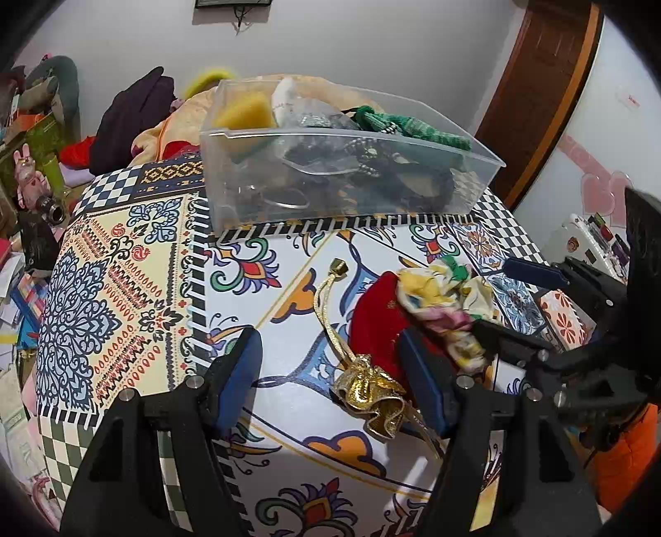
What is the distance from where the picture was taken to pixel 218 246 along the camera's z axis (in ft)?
0.523

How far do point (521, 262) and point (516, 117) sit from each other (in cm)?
217.6

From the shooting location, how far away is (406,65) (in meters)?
1.276

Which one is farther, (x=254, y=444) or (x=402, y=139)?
(x=402, y=139)

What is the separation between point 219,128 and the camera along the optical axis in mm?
110

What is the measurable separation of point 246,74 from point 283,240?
1.477 meters

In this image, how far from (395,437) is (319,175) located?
159 millimetres

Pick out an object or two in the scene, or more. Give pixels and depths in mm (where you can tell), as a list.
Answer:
- red velvet pouch (380,314): 133 mm
- clear plastic bin (475,165)
- wooden door (545,83)
- floral cloth (446,310): 123 mm
- patterned cloth (124,289): 123 mm
- yellow sponge (244,114): 119 mm

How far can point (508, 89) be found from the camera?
133.0 centimetres

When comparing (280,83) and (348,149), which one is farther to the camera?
(280,83)

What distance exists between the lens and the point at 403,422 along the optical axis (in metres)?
0.110

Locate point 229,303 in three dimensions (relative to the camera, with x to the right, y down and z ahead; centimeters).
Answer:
(-5.8, 2.1, 13.6)

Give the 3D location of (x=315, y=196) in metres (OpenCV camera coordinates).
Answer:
(-0.011, -0.049, 0.169)

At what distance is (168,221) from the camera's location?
0.538 feet

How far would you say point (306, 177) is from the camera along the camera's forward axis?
6.04 inches

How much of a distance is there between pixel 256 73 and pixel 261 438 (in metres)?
1.601

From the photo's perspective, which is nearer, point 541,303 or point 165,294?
point 165,294

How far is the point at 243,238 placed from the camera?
0.167 m
